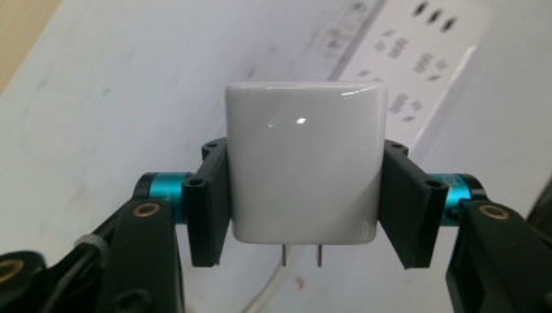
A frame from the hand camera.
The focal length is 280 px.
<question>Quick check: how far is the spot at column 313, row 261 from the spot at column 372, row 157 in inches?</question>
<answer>7.9 in.</answer>
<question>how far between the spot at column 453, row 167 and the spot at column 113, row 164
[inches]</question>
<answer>12.9 in.</answer>
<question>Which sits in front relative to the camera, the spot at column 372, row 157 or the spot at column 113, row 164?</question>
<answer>The spot at column 372, row 157.</answer>
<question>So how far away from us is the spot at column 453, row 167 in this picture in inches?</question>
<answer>10.5 in.</answer>
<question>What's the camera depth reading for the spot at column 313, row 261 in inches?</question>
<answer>10.5 in.</answer>
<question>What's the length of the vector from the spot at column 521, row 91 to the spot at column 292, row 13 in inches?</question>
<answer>9.2 in.</answer>
